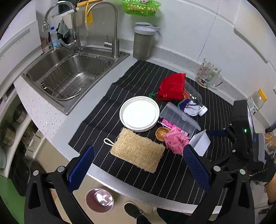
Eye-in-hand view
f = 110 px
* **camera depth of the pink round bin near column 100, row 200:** 64 cm.
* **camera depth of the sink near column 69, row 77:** 49 cm.
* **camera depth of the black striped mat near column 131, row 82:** 33 cm.
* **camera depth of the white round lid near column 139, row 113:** 26 cm.
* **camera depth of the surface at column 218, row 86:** 41 cm.
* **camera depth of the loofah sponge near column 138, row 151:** 20 cm.
